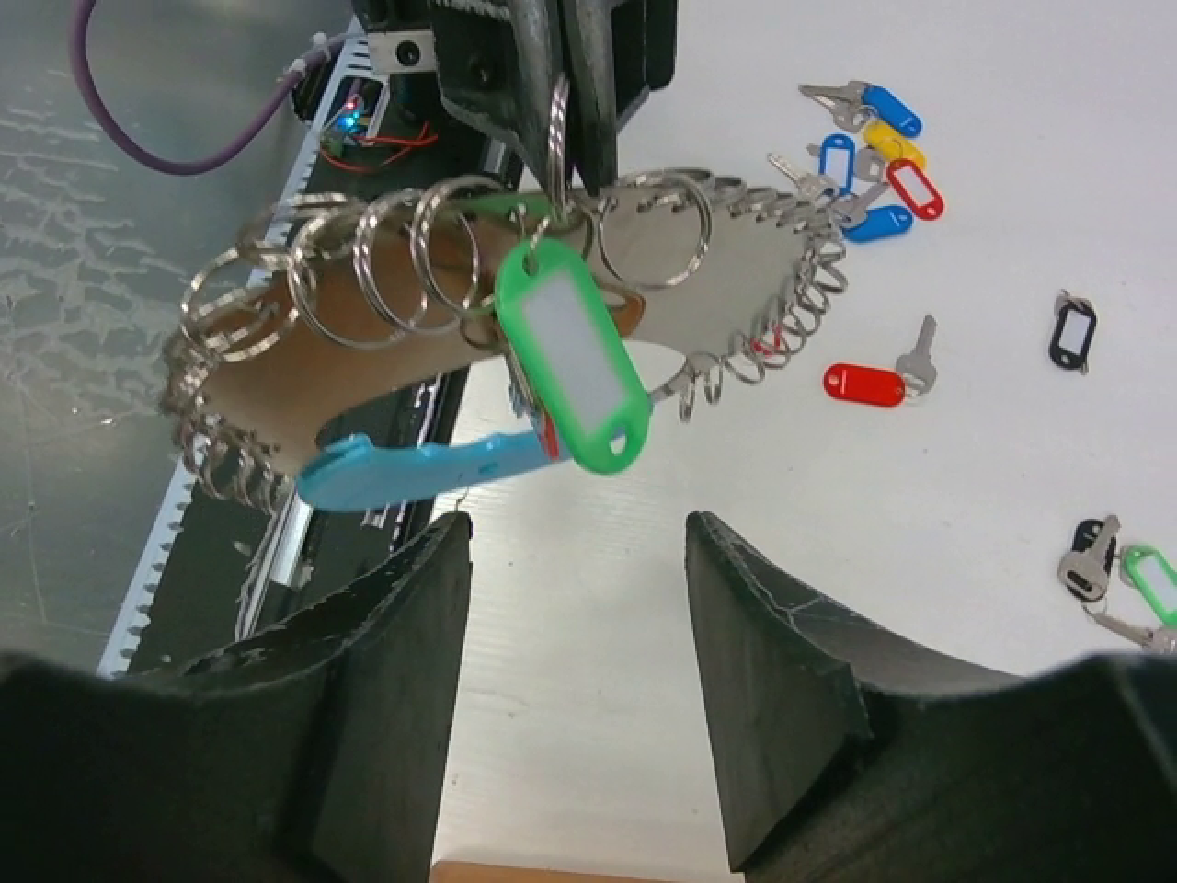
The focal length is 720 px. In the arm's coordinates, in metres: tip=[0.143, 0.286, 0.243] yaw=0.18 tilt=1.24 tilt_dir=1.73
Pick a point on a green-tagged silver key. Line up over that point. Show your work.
Green-tagged silver key: at (574, 368)
Where the gripper would land: (579, 524)
Gap right in the image ≈ -0.002 m
Gap up in the image ≈ 0.016 m
Image right, in the arm's axes = (cos(yaw), sin(yaw)) = (cos(0.18), sin(0.18)) = (0.984, 0.179)
Image up, in the arm's axes = (-sin(yaw), cos(yaw)) = (-0.179, 0.984)
Move = gap right · image right + gap up · image up = -0.002 · (0.984, 0.179) + 0.016 · (-0.179, 0.984) = (-0.005, 0.015) m
Target = tip + move = (0.143, 0.286) + (-0.005, 0.015) = (0.138, 0.301) m
Length of the move = √((-0.005)² + 0.015²) = 0.016 m
Lined up before the move (within 0.02 m)? 0.016 < 0.02, so yes
